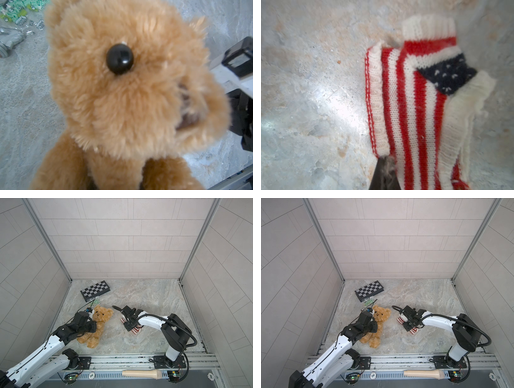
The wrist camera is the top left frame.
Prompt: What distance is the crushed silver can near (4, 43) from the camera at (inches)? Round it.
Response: about 6 in

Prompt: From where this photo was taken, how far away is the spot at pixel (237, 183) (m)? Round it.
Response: about 0.30 m

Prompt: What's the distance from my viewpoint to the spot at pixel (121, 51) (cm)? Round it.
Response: about 5 cm

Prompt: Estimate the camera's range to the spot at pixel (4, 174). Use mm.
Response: about 132 mm

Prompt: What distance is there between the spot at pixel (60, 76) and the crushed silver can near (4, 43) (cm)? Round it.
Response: about 19 cm

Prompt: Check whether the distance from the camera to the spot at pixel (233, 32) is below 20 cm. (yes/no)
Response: no

